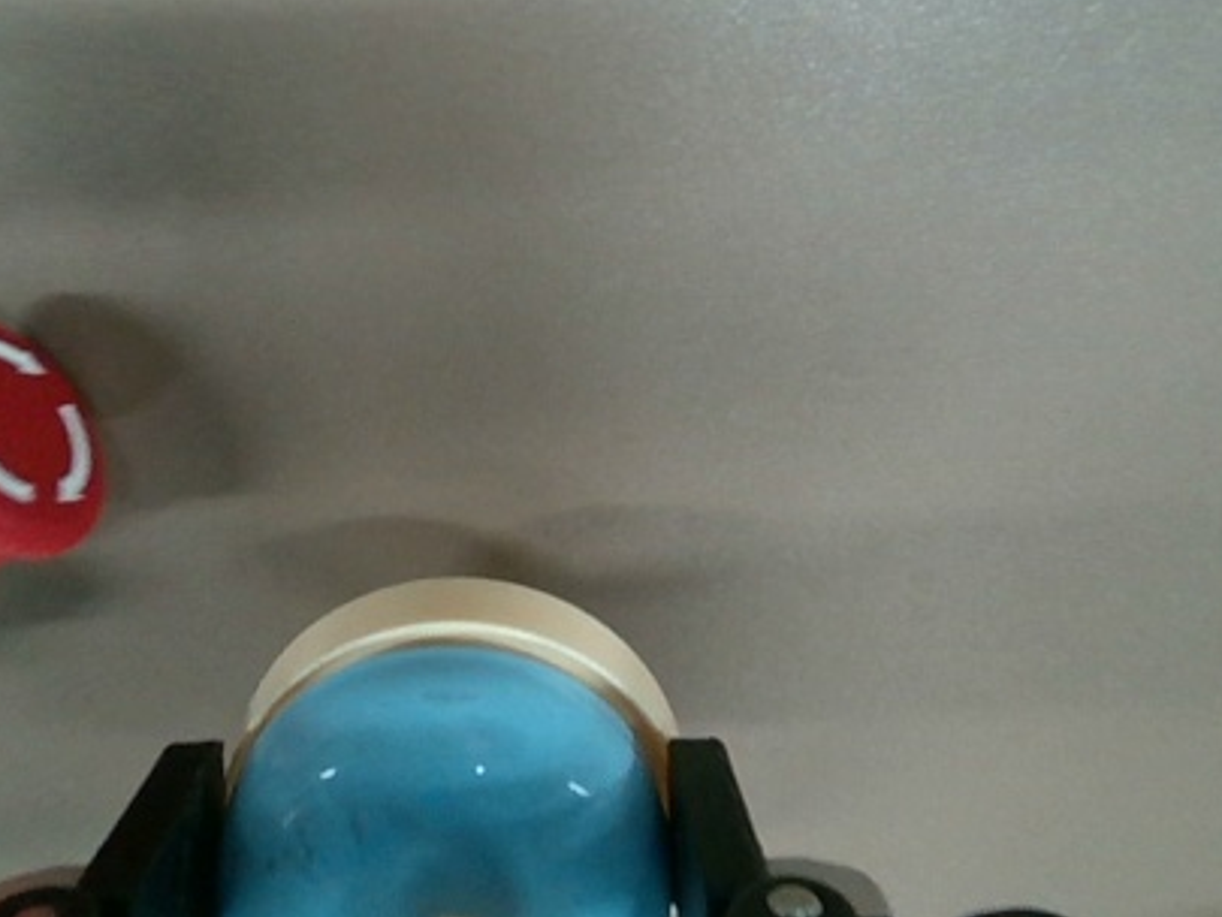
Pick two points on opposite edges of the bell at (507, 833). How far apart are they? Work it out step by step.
Physical size ≈ 5.4 cm
Edges: (224, 825), (668, 839)
Size in pixels = √((668 − 224)² + (839 − 825)²) = 444 px
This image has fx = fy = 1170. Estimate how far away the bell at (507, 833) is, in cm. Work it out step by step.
Depth = focal length × physical size / size in pixels = 1170 × 5.4 / 444 = 14.2 cm
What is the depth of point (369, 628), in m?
0.156
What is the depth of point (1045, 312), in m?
0.177
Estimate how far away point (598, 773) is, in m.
0.139
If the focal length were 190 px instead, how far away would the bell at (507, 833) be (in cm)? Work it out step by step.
Depth = focal length × physical size / size in pixels = 190 × 5.4 / 444 = 2.3 cm
